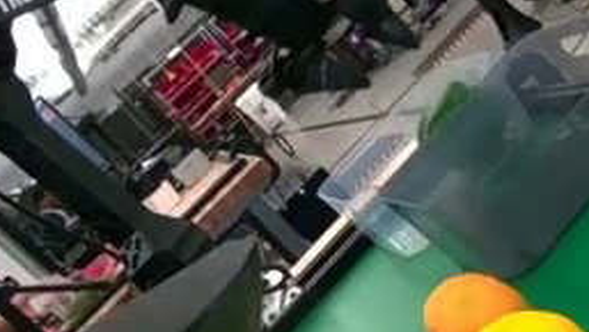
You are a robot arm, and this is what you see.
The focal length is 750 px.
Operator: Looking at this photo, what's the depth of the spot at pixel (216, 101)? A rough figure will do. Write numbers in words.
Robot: four hundred sixty-one centimetres
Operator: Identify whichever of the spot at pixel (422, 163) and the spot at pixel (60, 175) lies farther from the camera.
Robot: the spot at pixel (60, 175)
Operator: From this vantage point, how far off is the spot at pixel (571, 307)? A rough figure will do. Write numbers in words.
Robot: forty-three centimetres
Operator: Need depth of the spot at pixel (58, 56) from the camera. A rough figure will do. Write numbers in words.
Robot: four hundred fifty-three centimetres
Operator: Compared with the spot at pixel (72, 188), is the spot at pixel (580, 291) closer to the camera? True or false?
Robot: true
